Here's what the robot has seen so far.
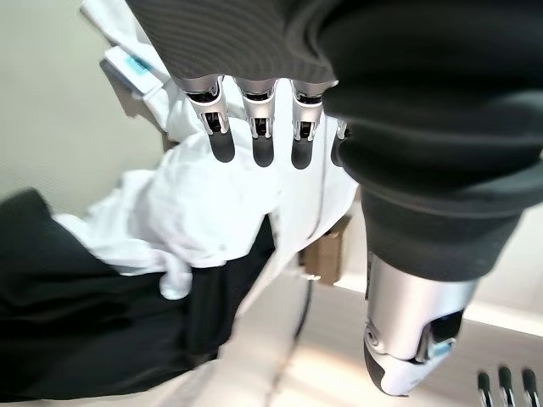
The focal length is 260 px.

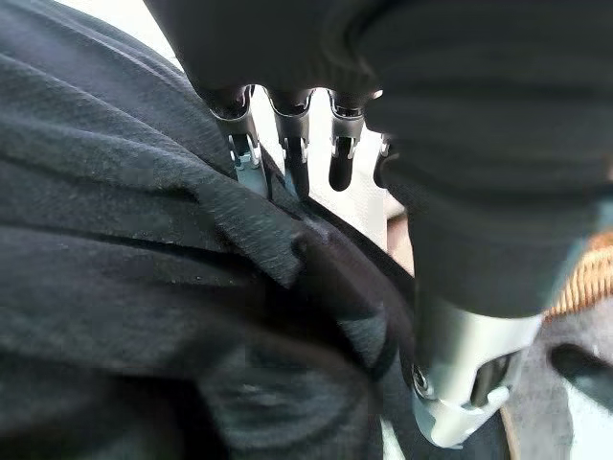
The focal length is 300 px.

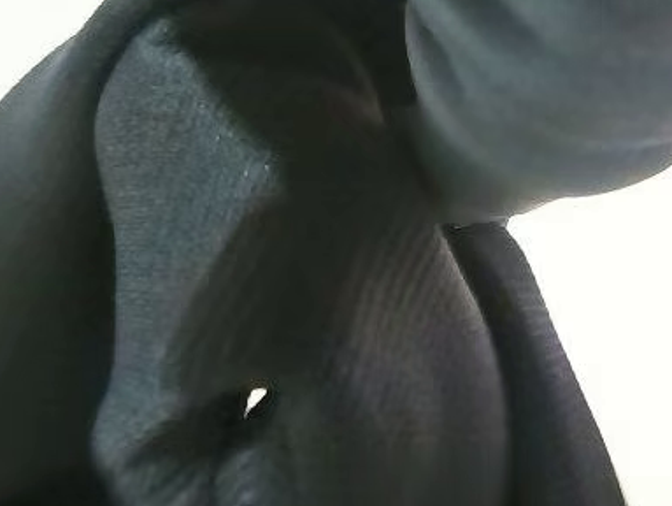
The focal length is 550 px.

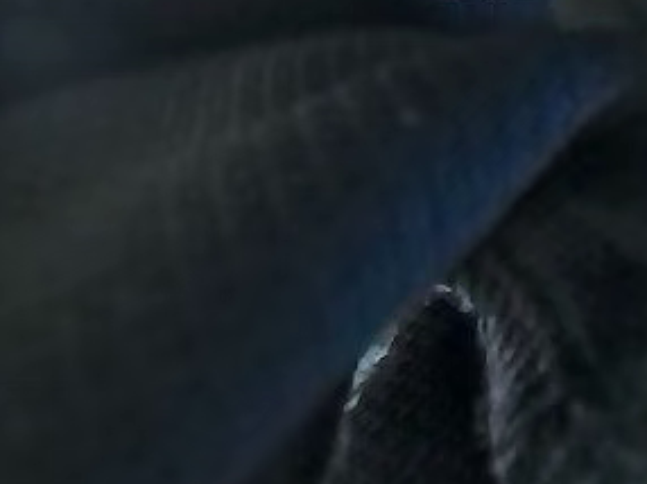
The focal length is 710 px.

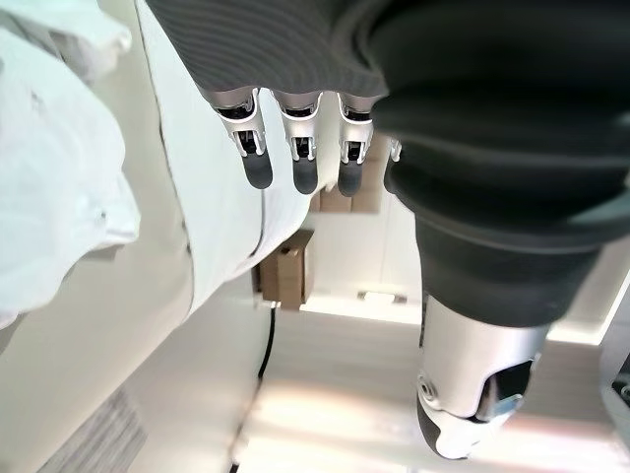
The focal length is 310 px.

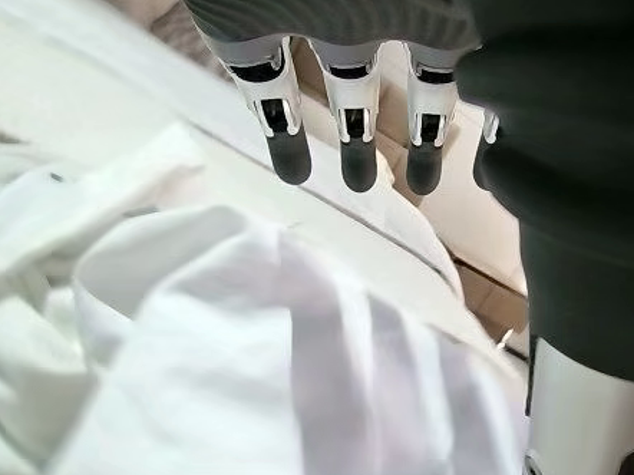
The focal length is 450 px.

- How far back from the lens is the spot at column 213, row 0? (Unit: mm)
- About 90 millimetres.
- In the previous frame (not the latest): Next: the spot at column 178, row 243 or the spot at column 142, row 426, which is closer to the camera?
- The spot at column 178, row 243.
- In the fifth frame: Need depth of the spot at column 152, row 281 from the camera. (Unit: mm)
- About 437 millimetres.
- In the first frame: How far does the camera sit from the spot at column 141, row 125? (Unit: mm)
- About 288 millimetres.
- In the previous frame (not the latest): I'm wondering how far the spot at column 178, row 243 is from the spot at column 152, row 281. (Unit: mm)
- About 73 millimetres.
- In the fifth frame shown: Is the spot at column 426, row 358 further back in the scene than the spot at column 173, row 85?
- No.
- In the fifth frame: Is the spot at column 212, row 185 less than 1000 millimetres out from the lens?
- Yes.
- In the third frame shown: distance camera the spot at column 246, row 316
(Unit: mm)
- About 70 millimetres.
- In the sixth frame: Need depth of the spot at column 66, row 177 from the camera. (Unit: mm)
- About 182 millimetres.
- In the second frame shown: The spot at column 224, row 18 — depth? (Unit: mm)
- About 74 millimetres.
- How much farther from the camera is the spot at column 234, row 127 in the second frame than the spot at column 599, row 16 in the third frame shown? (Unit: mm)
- 47 millimetres.
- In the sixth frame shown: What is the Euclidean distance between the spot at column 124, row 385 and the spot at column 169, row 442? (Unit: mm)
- About 23 millimetres.
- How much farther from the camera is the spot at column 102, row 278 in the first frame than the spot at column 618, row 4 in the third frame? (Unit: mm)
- 203 millimetres.
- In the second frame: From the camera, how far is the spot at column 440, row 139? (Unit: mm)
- About 61 millimetres.
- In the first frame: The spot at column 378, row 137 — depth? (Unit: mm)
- About 66 millimetres.
